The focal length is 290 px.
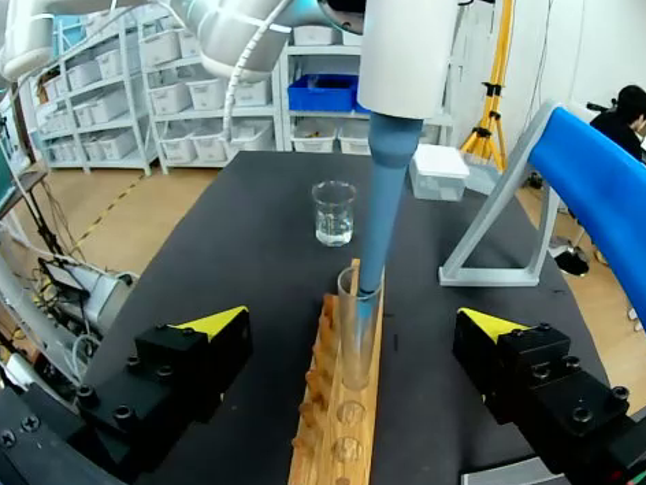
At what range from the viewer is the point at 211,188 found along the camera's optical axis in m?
0.599

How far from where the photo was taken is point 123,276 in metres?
1.354

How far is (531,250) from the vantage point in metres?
0.414

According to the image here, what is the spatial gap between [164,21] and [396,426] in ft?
9.536

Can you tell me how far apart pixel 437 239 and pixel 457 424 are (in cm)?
30.0

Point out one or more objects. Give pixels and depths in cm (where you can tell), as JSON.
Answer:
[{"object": "clear test tube", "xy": [356, 336]}, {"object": "rack", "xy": [338, 418], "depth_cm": 18.6}]

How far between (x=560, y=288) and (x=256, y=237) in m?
0.508

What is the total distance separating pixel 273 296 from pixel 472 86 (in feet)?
7.524

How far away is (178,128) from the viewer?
226.8 centimetres

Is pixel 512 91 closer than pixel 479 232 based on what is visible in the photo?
No

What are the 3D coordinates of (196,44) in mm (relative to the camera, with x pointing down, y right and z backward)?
(-1332, -940, -1533)

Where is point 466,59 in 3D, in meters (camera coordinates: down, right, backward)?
(-1.107, 0.858, -1.346)

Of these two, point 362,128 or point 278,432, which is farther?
point 362,128

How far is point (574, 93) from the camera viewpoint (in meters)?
1.584

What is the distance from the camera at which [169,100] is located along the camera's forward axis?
1804mm

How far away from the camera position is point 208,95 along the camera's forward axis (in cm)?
176.3

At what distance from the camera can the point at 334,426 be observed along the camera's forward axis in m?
0.181
